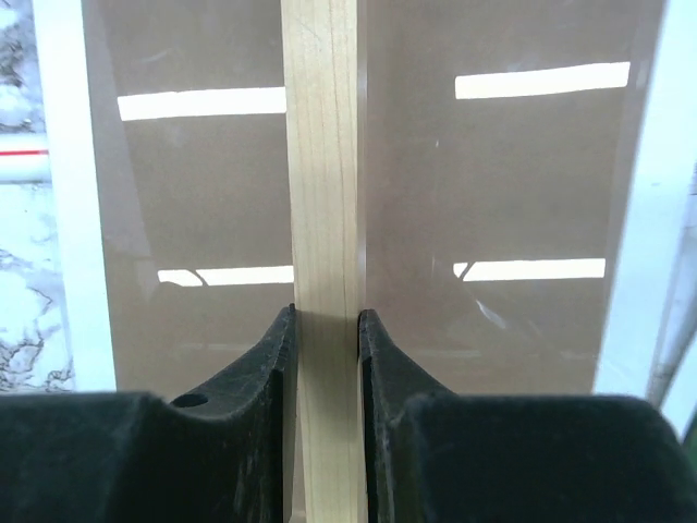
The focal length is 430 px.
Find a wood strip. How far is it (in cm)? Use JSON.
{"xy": [320, 35], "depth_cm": 12.3}
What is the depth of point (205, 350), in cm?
22.7
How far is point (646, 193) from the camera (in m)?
0.18
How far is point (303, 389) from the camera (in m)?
0.15
